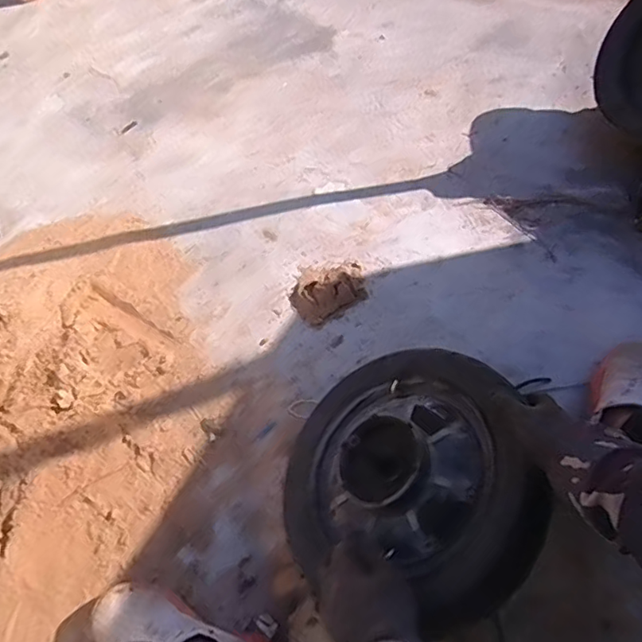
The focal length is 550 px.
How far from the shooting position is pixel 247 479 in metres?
0.878

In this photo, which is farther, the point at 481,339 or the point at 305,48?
the point at 305,48

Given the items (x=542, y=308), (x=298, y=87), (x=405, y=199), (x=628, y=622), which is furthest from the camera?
(x=298, y=87)

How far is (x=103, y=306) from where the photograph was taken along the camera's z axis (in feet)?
3.356

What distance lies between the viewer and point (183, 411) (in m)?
0.931

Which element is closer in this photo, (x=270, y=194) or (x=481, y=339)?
(x=481, y=339)

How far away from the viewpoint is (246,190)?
1.155 meters

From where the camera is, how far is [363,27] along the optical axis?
1.480 metres

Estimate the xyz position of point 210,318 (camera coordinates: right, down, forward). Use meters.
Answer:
(-0.201, -0.006, 1.004)

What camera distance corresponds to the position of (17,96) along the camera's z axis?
4.334ft

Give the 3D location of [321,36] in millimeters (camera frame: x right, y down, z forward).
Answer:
(0, -763, 1432)

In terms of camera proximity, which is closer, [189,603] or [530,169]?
[189,603]

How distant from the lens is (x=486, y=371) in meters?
0.732

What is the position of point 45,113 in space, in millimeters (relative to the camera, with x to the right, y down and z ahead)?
(-649, -492, 1279)

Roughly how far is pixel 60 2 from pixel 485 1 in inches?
47.70

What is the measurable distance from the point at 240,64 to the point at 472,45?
614mm

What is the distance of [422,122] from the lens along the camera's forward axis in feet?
4.172

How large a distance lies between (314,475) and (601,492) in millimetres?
388

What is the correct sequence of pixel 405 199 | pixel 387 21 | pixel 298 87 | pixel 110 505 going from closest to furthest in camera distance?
pixel 110 505 < pixel 405 199 < pixel 298 87 < pixel 387 21

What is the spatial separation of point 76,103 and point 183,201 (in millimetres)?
433

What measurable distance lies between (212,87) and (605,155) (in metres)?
0.938

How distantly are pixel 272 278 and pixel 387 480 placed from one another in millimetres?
477

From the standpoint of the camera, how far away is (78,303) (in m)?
1.020
